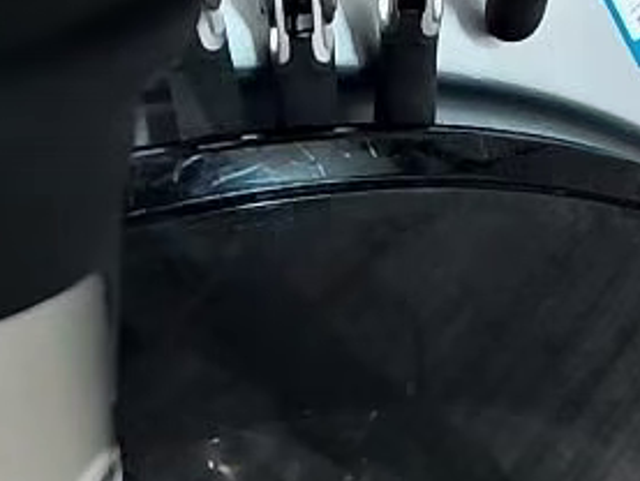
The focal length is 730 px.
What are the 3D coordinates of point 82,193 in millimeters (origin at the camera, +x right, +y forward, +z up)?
(-21, 65, 4)

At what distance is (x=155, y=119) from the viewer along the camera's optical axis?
14.2cm

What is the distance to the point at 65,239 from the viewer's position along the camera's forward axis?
0.215 ft

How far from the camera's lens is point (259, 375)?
0.512 ft

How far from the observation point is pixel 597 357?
0.18 metres

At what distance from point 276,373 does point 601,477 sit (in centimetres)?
9.7

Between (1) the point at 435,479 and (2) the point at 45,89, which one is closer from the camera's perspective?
(2) the point at 45,89

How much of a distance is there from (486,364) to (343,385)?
0.04 metres

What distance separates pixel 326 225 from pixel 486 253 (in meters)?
0.04

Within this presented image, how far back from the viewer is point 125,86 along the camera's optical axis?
6.3 centimetres

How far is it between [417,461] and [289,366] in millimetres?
41

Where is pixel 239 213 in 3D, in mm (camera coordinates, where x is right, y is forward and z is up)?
(-16, 143, 5)

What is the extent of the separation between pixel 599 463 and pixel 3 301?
6.64 inches

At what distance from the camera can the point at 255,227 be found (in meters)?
0.14

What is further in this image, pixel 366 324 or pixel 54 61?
pixel 366 324

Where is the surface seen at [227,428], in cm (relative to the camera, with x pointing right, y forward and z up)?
(-1.9, 15.9, -4.0)

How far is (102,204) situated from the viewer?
0.07m

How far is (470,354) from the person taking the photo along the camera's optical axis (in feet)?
0.55

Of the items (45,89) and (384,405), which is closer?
(45,89)

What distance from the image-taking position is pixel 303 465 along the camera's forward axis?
0.17 meters

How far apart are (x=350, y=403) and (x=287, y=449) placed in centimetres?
1.7
